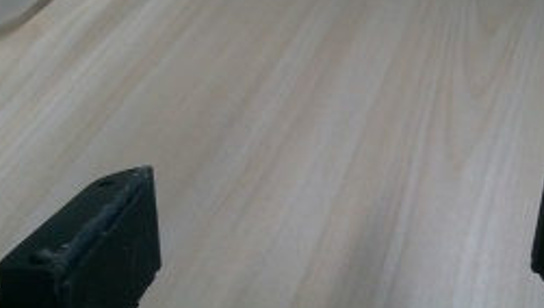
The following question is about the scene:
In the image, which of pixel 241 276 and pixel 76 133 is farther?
pixel 76 133

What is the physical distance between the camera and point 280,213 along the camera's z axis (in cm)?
15.1

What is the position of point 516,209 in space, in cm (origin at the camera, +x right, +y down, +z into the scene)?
(8.8, 2.0, 16.2)

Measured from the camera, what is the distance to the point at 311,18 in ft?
0.669

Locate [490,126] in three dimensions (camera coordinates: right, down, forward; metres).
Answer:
(0.088, -0.011, 0.182)

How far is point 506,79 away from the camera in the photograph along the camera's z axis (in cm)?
19.7

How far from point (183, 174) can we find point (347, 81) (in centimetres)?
7.6

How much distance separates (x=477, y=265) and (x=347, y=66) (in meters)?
0.091

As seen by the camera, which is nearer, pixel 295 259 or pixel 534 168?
pixel 295 259

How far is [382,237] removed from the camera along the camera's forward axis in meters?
0.150

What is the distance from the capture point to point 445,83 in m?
0.192

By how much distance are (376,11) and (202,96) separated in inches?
3.64

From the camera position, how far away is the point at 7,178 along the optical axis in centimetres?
14.9

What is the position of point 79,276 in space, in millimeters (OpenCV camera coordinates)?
(-26, 17, 65)

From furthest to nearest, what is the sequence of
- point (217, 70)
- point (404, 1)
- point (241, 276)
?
point (404, 1) > point (217, 70) > point (241, 276)

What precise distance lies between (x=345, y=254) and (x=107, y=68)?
0.109 m

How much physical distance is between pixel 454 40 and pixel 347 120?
0.242 feet

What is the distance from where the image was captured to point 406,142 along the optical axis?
6.80 inches

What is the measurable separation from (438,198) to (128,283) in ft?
0.376

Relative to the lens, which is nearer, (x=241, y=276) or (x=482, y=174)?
(x=241, y=276)

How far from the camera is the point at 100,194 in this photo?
8.3 centimetres

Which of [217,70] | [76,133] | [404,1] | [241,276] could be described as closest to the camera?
[241,276]

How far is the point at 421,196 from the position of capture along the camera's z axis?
0.161m
